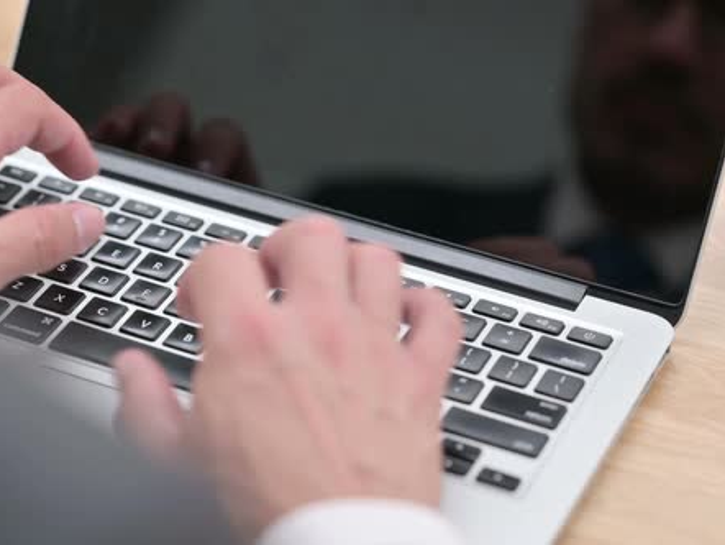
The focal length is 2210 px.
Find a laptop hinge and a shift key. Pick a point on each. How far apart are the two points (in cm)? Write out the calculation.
Laptop hinge: pixel (353, 228), depth ~ 98.0 cm
Shift key: pixel (494, 432), depth ~ 86.4 cm
Difference across the image ~ 9.6 cm
Depth difference = 98.0 - 86.4 = 11.6 cm
Total distance = sqrt(difference across the image**2 + depth difference**2) = sqrt(9.6**2 + 11.6**2) = 15.1 cm
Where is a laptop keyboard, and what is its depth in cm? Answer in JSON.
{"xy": [143, 312], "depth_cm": 93.2}
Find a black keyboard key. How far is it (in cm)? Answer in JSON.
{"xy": [115, 345], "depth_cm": 91.3}
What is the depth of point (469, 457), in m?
0.853
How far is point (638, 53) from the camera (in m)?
0.913
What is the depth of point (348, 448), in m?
0.740
